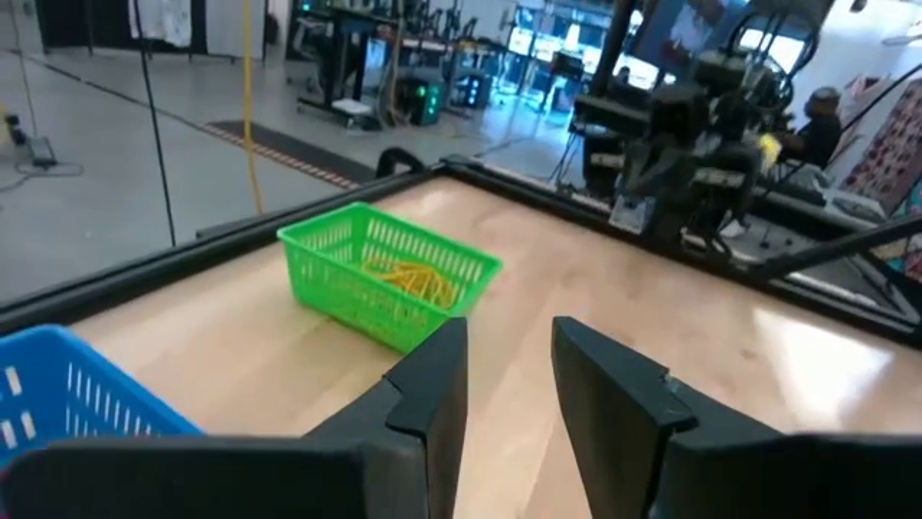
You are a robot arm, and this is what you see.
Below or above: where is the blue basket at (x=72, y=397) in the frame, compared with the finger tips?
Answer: Below
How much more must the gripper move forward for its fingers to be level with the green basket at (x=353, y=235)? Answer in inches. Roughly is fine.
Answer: About 13 in
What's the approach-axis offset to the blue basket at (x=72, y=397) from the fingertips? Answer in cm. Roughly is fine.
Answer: About 8 cm
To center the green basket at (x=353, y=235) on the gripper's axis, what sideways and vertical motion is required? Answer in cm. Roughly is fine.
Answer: Left 12 cm, down 7 cm
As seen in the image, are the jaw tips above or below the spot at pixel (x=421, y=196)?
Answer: Below
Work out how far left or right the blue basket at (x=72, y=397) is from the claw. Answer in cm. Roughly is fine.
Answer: Left 19 cm
